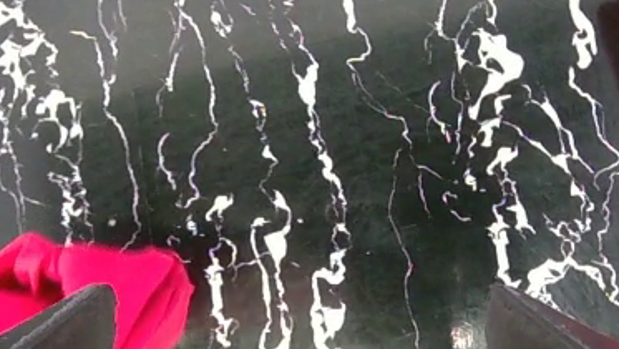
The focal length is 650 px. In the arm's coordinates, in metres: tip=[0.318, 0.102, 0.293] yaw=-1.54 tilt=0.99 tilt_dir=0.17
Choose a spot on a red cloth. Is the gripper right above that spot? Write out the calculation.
Red cloth: at (153, 303)
Where the gripper would land: (396, 291)
Offset right in the picture ≈ -0.135 m
Offset up in the picture ≈ -0.005 m
Picture right, in the arm's axes = (cos(yaw), sin(yaw)) = (cos(-1.54), sin(-1.54)) = (0.031, -1.000)
Picture up, in the arm's axes = (-sin(yaw), cos(yaw)) = (1.000, 0.031)
Move = offset right × picture right + offset up × picture up = -0.135 × (0.031, -1.000) + (-0.005) × (1.000, 0.031) = (-0.009, 0.135) m
New position = tip + move = (0.318, 0.102) + (-0.009, 0.135) = (0.309, 0.237) m
Distance to move = √((-0.009)² + 0.135²) = 0.135 m
Lined up (within 0.02 m)? 0.135 ≥ 0.02, so no
